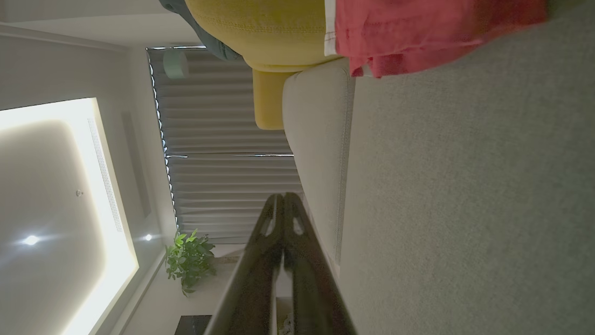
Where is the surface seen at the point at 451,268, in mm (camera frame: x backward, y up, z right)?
(-177, -67, 102)

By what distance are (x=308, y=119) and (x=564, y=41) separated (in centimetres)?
84.6

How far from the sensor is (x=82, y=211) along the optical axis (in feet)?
8.083

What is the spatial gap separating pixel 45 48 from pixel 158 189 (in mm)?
2311

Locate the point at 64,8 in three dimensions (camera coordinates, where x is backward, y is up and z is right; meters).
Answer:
(-1.545, 0.991, -1.442)

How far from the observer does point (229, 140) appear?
3.891m

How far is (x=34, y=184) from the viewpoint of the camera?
1948mm

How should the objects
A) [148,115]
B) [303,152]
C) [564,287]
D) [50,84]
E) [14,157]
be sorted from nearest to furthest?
[564,287], [303,152], [14,157], [50,84], [148,115]

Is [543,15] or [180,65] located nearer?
[543,15]

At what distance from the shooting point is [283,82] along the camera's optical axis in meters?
2.738

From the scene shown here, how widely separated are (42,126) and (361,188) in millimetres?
2801

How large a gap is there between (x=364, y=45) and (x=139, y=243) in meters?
4.320

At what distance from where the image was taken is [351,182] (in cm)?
39.4

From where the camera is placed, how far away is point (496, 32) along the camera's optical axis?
0.117 meters

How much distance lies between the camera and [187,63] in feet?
10.433

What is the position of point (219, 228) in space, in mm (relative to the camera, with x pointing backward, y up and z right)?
(-4341, -1033, -1316)

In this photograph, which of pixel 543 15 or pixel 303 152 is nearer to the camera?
pixel 543 15

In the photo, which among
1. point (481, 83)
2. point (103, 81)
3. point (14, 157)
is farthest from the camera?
point (103, 81)

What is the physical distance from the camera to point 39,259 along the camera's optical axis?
6.347 feet

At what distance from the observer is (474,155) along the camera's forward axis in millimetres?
160

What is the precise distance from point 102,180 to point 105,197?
0.185 metres

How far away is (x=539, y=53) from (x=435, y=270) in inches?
5.67
